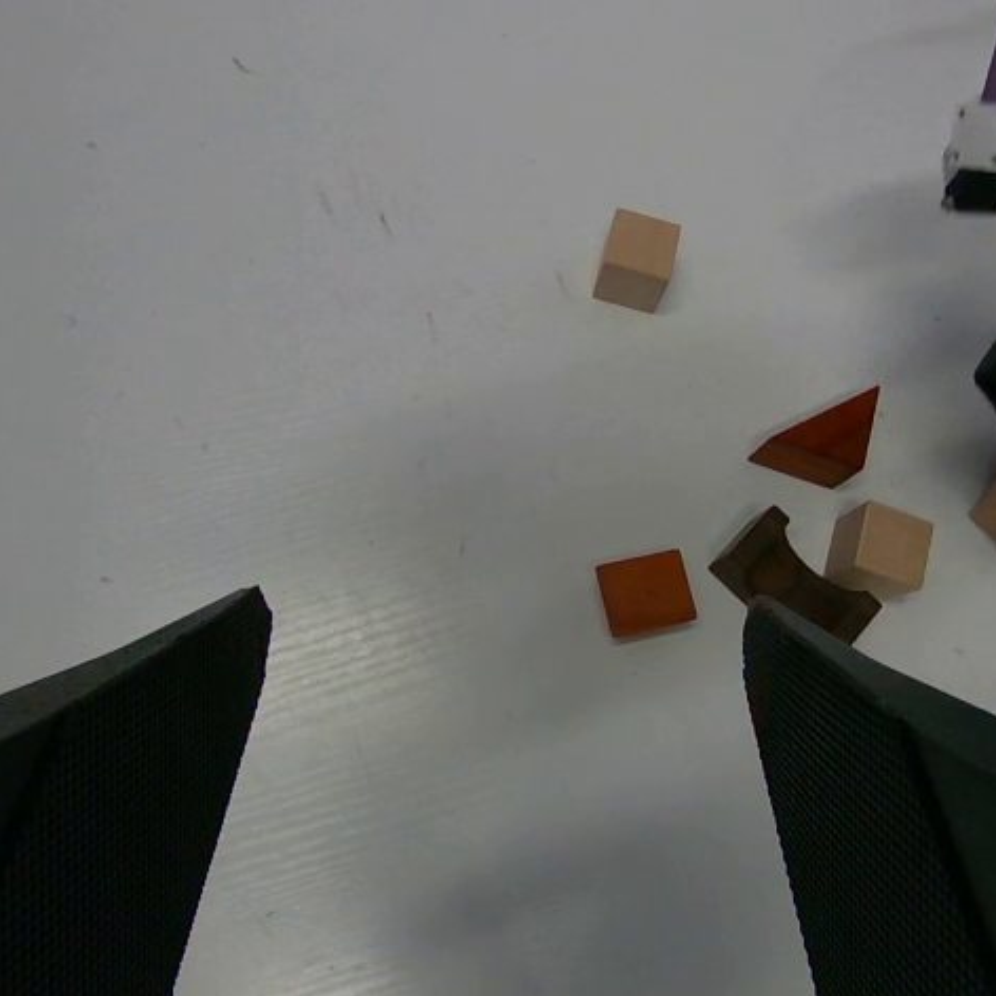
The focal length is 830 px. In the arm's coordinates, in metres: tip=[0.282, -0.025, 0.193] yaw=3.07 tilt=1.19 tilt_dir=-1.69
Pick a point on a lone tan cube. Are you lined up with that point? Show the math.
Lone tan cube: at (638, 260)
Going straight down, the gripper lands at: (468, 698)
Error right in the picture ≈ 0.067 m
Error up in the picture ≈ 0.185 m
Picture right, in the arm's axes = (cos(yaw), sin(yaw)) = (cos(3.07), sin(3.07)) = (-0.997, 0.072)
Picture up, in the arm's axes = (-sin(yaw), cos(yaw)) = (-0.072, -0.997)
Move = error right × picture right + error up × picture up = 0.067 × (-0.997, 0.072) + 0.185 × (-0.072, -0.997) = (-0.080, -0.180) m
Target = tip + move = (0.282, -0.025) + (-0.080, -0.180) = (0.202, -0.205) m
Length of the move = √((-0.080)² + (-0.180)²) = 0.197 m
Lined up (within 0.02 m)? 0.197 ≥ 0.02, so no
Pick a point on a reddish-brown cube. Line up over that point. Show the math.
Reddish-brown cube: at (646, 594)
Going straight down, the gripper lands at: (468, 698)
Error right in the picture ≈ 0.069 m
Error up in the picture ≈ 0.041 m
Picture right, in the arm's axes = (cos(yaw), sin(yaw)) = (cos(3.07), sin(3.07)) = (-0.997, 0.072)
Picture up, in the arm's axes = (-sin(yaw), cos(yaw)) = (-0.072, -0.997)
Move = error right × picture right + error up × picture up = 0.069 × (-0.997, 0.072) + 0.041 × (-0.072, -0.997) = (-0.072, -0.036) m
Target = tip + move = (0.282, -0.025) + (-0.072, -0.036) = (0.210, -0.061) m
Length of the move = √((-0.072)² + (-0.036)²) = 0.080 m
Lined up to begin with (within 0.02 m)? 0.080 ≥ 0.02, so no
